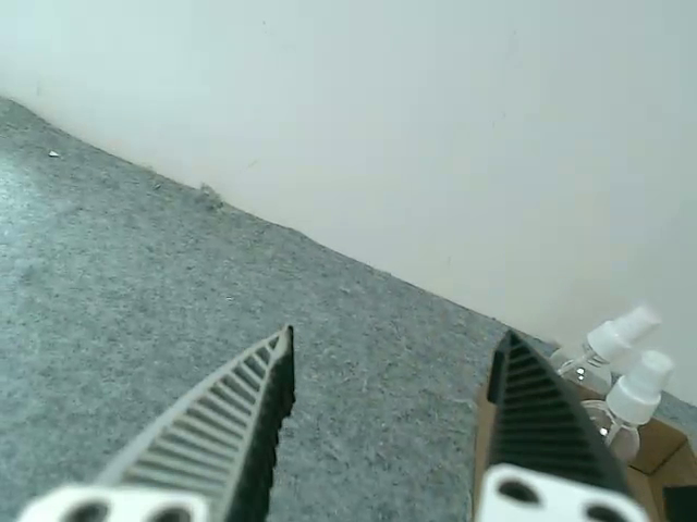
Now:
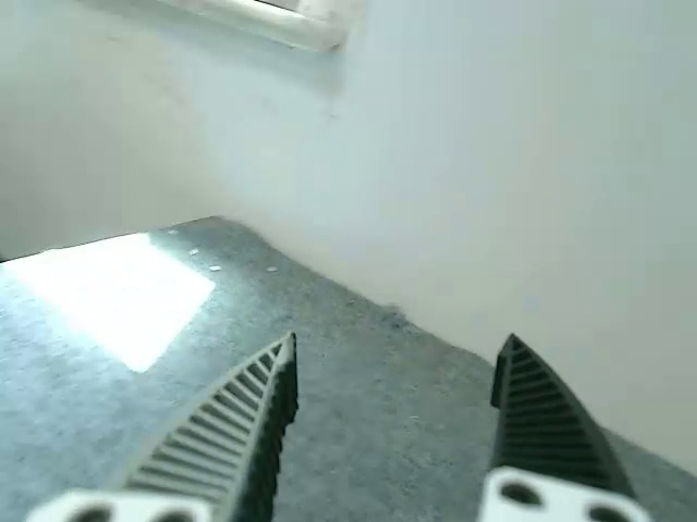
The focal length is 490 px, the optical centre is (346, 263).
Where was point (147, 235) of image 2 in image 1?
out of view
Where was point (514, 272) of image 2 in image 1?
[325, 144]
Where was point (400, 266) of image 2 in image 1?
[208, 144]
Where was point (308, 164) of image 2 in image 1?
[80, 20]
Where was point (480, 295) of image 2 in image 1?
[294, 170]
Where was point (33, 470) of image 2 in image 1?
out of view
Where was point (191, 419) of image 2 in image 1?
on the gripper
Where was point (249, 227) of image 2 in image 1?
[18, 103]
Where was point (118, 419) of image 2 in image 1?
out of view
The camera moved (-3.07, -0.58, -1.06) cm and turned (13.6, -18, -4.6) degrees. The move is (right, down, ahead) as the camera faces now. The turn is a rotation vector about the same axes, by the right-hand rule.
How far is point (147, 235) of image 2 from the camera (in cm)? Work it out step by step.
In image 1: out of view, so can't triangulate
Estimated depth ≈ 55.9 cm
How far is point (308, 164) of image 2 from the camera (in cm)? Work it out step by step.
In image 1: (80, 20)
Lens distortion: small
Corrected for the turn = (80, 20) rotated by (-13.6, 18, 4.6) degrees = (280, 157)
Disparity in x = 280 - 308 = -28 px
Pixels from centre = 280 - 346 = -66 px
Depth = (focal length × move right - pixels from centre × move ahead) / disparity = (490 × (-3.07) - (-66) × (-1.06)) / (-28) = (-1504.3 - 69.96) / (-28) = -1574.26 / (-28) = 56.2 cm
